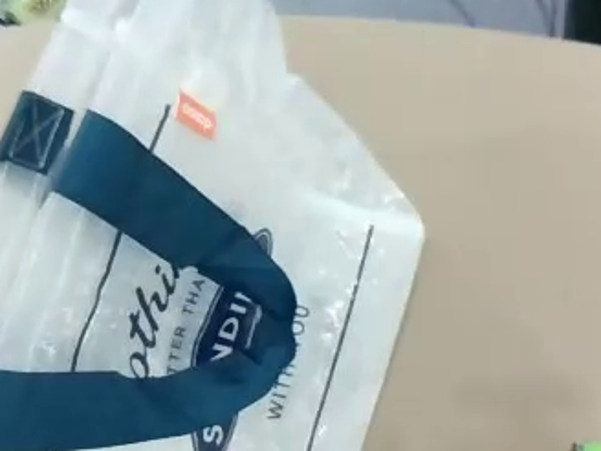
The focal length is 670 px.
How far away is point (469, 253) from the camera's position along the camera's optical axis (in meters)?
0.503

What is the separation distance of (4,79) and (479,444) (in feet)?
2.246

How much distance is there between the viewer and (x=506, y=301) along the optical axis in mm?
477

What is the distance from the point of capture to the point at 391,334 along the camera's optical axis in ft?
1.582

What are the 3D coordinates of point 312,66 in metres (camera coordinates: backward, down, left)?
(-0.628, -0.152, -0.013)

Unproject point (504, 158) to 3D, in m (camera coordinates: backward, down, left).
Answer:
(-0.527, -0.057, -0.165)

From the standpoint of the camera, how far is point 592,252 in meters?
0.471

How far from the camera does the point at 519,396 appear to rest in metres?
0.446

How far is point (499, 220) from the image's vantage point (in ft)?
1.660

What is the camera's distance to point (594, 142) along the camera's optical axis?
50.6 centimetres

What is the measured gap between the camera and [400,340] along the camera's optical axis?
491 millimetres

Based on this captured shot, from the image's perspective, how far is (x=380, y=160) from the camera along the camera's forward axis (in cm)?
56.3

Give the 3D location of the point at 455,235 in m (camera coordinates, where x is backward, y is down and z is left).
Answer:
(-0.512, 0.006, -0.121)

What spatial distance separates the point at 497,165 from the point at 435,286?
0.114m
